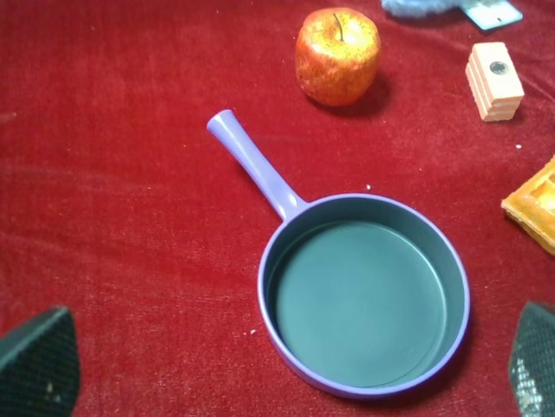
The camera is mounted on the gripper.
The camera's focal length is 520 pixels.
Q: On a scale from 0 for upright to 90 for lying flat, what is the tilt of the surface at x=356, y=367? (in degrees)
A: 86
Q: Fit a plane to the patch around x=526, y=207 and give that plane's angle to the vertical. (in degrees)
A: 37
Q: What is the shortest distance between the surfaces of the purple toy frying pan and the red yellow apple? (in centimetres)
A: 8.1
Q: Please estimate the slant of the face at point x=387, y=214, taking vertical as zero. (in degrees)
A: 6
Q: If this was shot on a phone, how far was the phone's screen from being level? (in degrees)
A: 29
